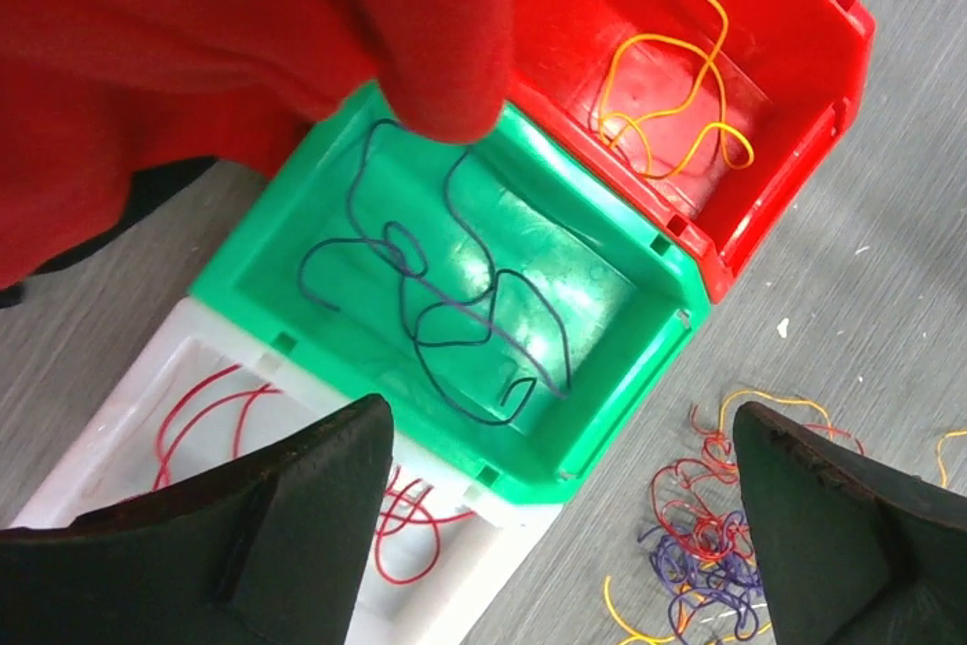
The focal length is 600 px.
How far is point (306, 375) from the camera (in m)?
0.211
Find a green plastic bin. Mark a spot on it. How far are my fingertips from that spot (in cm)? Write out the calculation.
Where the fingertips would meet: at (559, 406), depth ≈ 14.9 cm
Green plastic bin: at (528, 210), depth ≈ 29.4 cm
Forward = object depth - fingertip depth = 29.4 - 14.9 = 14.5 cm
Right of the fingertips ≈ -1.8 cm
Down from the fingertips ≈ -7.9 cm
Straight-line distance = √(forward² + right² + down²) = √(14.5² + (-1.8)² + (-7.9)²) = 16.6 cm
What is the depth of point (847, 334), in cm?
34.8
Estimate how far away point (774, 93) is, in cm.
30.0
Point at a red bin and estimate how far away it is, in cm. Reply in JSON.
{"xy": [795, 54], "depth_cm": 26.8}
